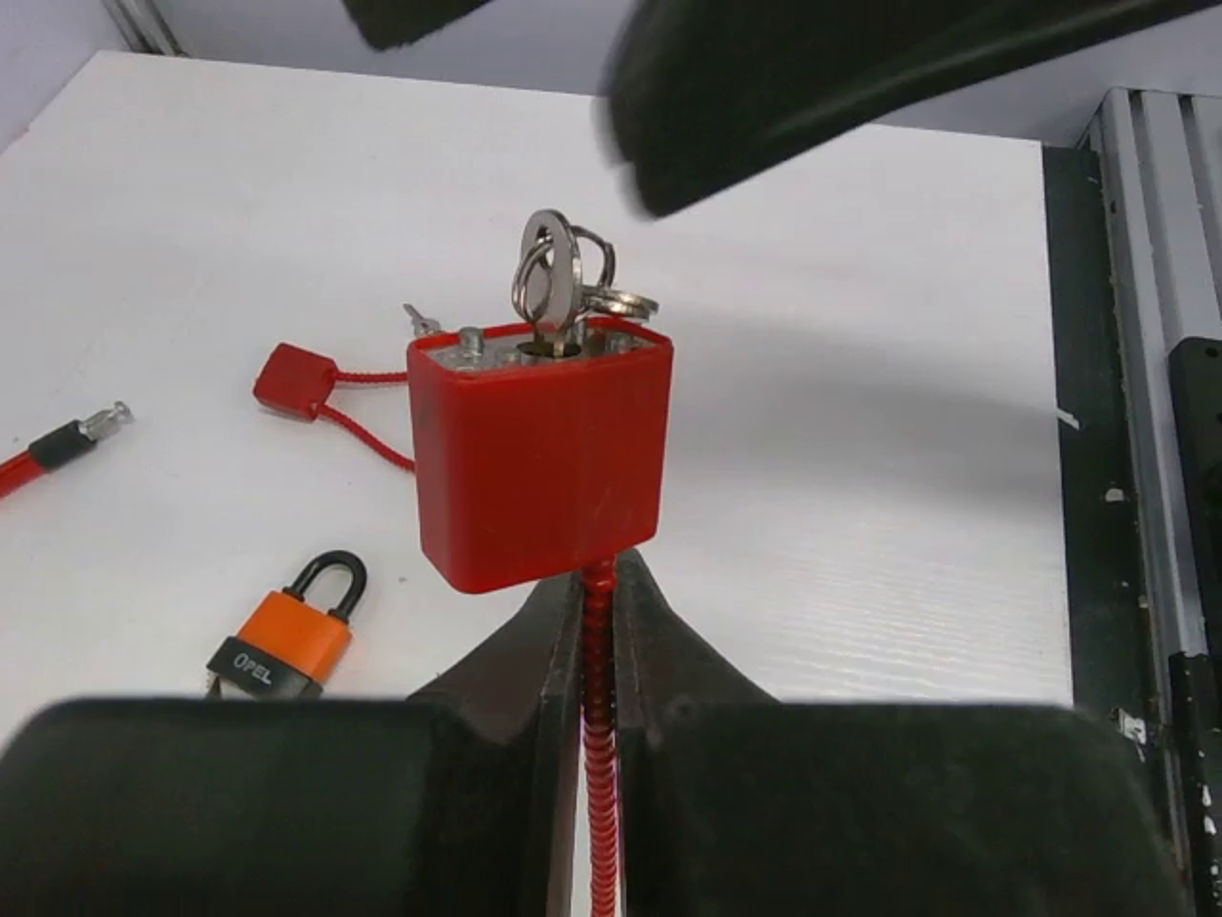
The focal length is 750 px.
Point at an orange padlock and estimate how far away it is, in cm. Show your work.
Position in the image: (287, 650)
Edge pixels: (261, 605), (331, 670)
Span in the image = √((331 − 261)² + (670 − 605)²) = 96 px
Physical span ≈ 4.3 cm
Depth = focal length × physical span ÷ span in the image = 750 × 4.3 ÷ 96 = 33.6 cm
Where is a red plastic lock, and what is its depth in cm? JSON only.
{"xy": [537, 457], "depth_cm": 9.1}
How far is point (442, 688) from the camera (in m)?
0.080
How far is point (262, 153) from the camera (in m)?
0.507
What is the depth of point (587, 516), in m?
0.099
